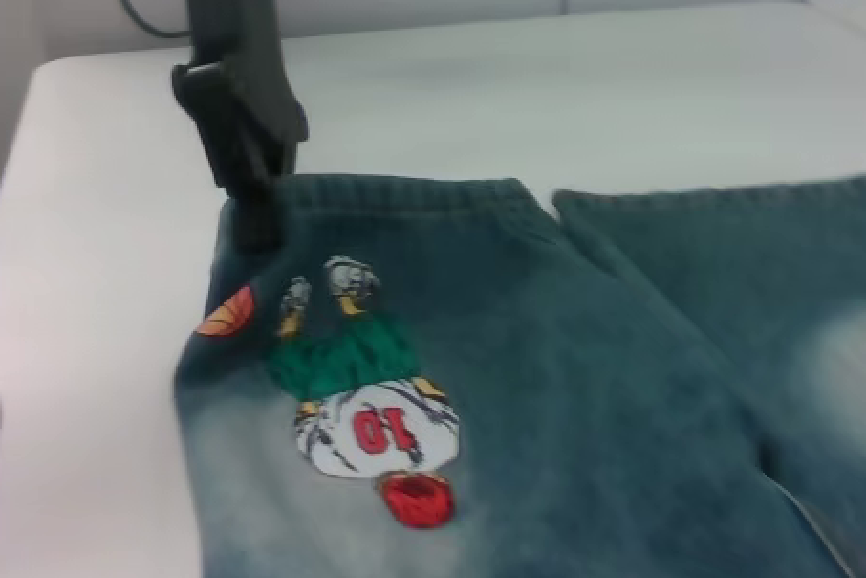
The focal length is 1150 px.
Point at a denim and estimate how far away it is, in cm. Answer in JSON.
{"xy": [612, 489], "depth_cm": 39.9}
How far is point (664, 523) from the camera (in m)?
0.383
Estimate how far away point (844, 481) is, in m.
0.404
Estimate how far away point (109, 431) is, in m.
0.446
